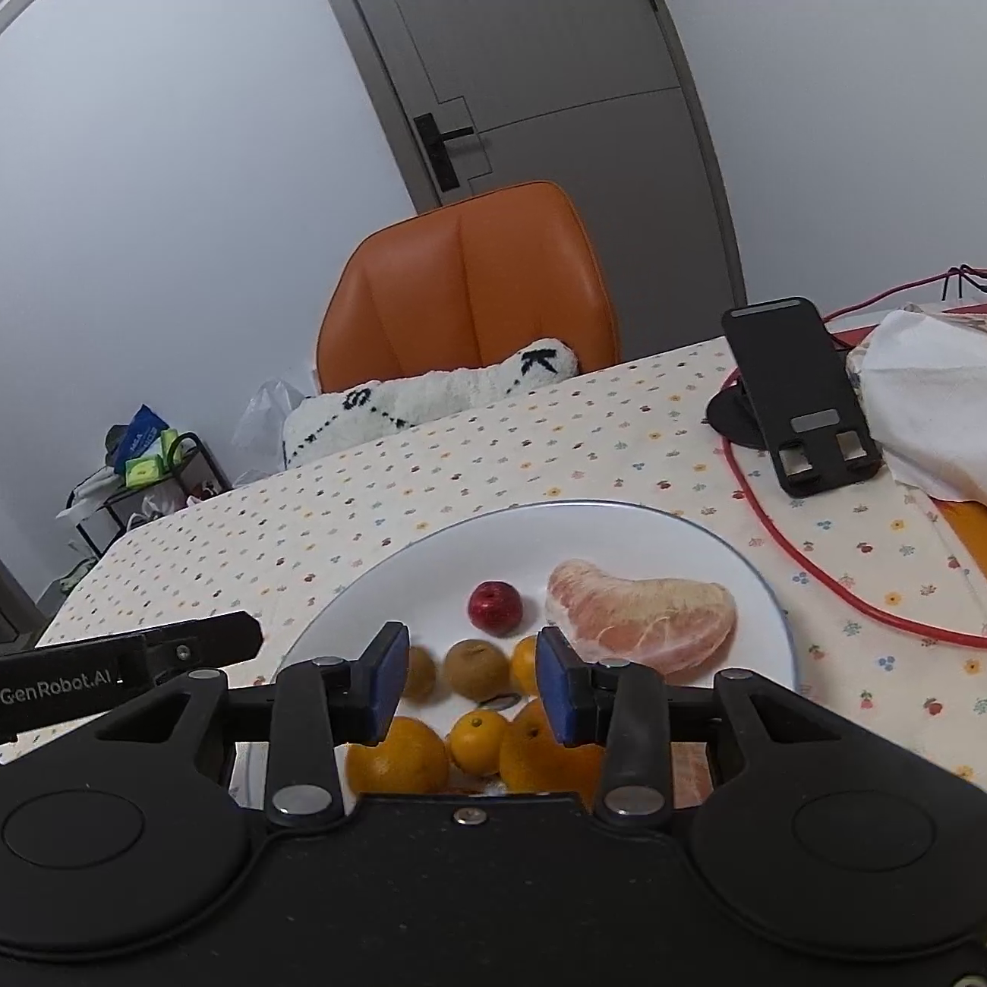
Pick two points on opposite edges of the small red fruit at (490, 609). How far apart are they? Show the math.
Actual span ≈ 2.5 cm
Edges: (467, 609), (524, 609)
Span in pixels = 524 − 467 = 57 px
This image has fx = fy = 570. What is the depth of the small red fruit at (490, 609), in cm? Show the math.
Distance from the camera = focal length × actual span ÷ span in pixels = 570 × 2.5 ÷ 57 = 25.0 cm
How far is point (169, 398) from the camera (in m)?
1.795
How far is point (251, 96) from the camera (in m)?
1.253
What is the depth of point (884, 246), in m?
0.754
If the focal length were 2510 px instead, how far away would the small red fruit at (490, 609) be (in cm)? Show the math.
Distance from the camera = focal length × actual span ÷ span in pixels = 2510 × 2.5 ÷ 57 = 110.1 cm
